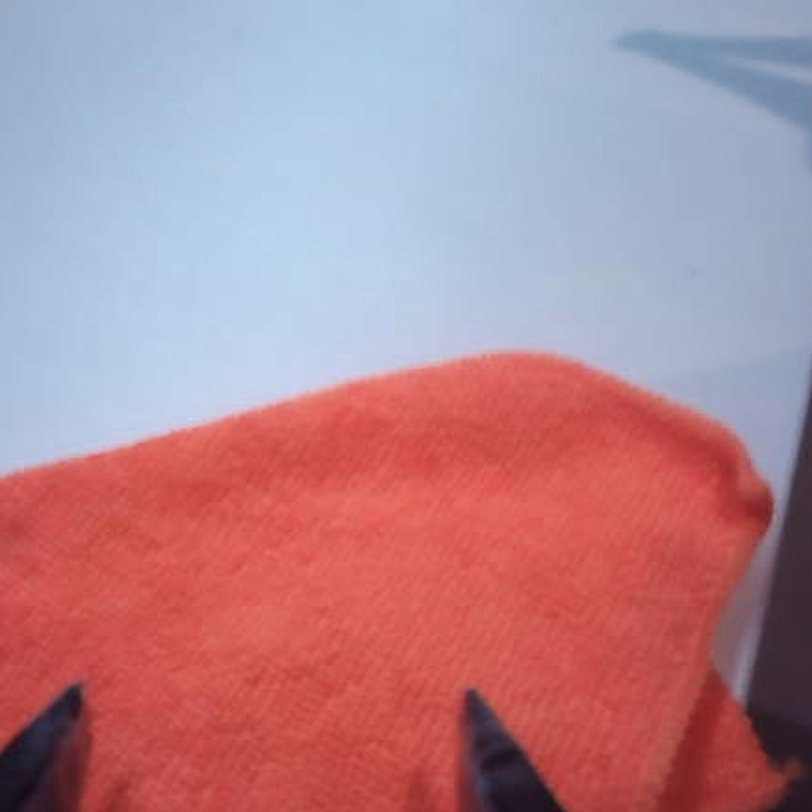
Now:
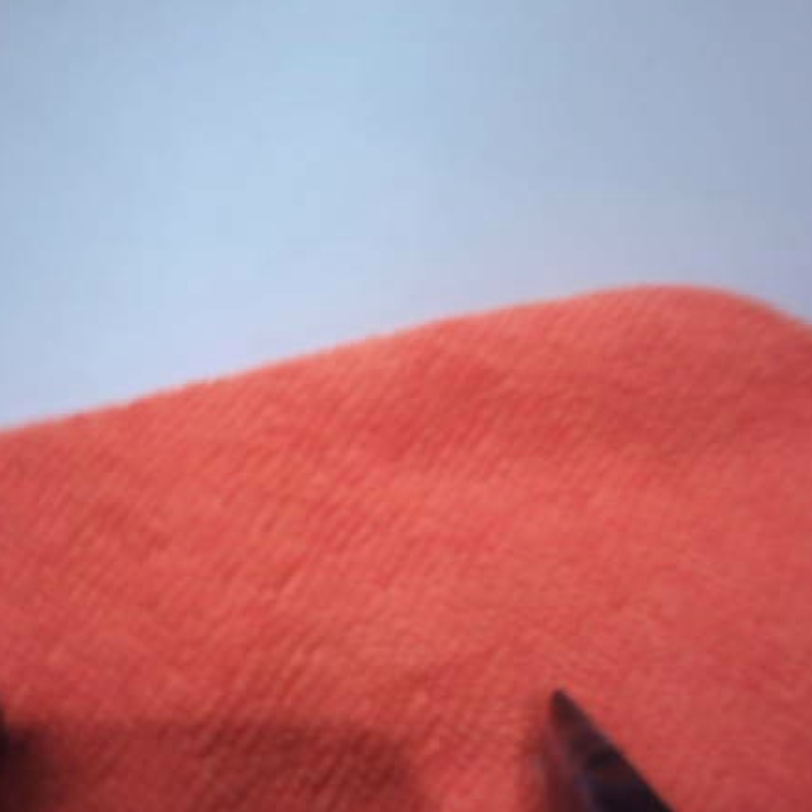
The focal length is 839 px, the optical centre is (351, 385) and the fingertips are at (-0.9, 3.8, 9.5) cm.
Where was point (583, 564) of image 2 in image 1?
[447, 543]
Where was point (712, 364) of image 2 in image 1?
[540, 406]
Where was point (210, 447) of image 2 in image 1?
[190, 482]
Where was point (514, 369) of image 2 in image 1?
[402, 418]
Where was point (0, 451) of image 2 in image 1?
[42, 481]
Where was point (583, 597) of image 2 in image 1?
[446, 564]
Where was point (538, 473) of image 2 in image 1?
[419, 488]
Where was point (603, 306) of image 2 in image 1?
[464, 369]
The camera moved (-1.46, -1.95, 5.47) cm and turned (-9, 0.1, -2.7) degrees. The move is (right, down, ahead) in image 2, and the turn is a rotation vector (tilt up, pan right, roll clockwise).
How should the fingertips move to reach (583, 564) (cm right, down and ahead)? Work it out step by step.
Match in image 1: (447, 543)
Lens distortion: small
Corrected for the turn = (447, 543) rotated by (9, -0.1, 2.7) degrees = (440, 414)
Shift in y = 414 - 564 = -150 px
Pixels from centre = 414 - 385 = 29 px
Depth = (focal length × move down - pixels from centre × move ahead) / shift = (839 × (-1.95) - 29 × 5.47) / (-150) = (-1636.05 - 158.63) / (-150) = -1794.68 / (-150) = 12.0 cm
Right of the camera = (x - centre x) × depth / focal length = (583 - 351) × 12.0 / 839 = 3.3 cm
Down from the camera = (y - centre y) × depth / focal length = (564 - 385) × 12.0 / 839 = 2.6 cm
Offset = (right, down, depth) - fingertips = (3.3, 2.6, 12.0) - (-0.9, 3.8, 9.5) = (4.2, -1.2, 2.5) cm
Would closing now pinch that exact spot? no
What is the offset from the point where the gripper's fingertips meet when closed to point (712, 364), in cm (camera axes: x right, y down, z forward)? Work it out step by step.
Match in image 1: (540, 406)
Lens distortion: small
Corrected for the turn = (540, 406) rotated by (9, -0.1, 2.7) degrees = (542, 283)
Shift in x = 542 - 712 = -170 px
Pixels from centre = 542 - 351 = 191 px
Depth = (focal length × move right - pixels from centre × move ahead) / shift = (839 × (-1.46) - 191 × 5.47) / (-170) = (-1224.94 - 1044.77) / (-170) = -2269.71 / (-170) = 13.4 cm
Right of the camera = (x - centre x) × depth / focal length = (712 - 351) × 13.4 / 839 = 5.8 cm
Down from the camera = (y - centre y) × depth / focal length = (364 - 385) × 13.4 / 839 = -0.3 cm
Offset = (right, down, depth) - fingertips = (5.8, -0.3, 13.4) - (-0.9, 3.8, 9.5) = (6.7, -4.1, 3.9) cm
Would closing now pinch that exact spot? no
